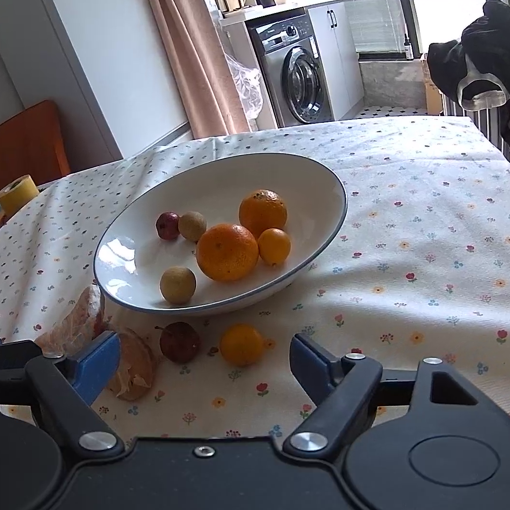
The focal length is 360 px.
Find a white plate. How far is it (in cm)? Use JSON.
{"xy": [133, 258], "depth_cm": 31.8}
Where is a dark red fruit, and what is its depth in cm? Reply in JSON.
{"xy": [181, 343], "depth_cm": 22.3}
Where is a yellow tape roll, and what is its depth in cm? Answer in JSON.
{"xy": [20, 190], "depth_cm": 60.0}
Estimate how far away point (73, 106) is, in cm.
107.9
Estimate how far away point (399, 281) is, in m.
0.215
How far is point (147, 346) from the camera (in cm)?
23.3
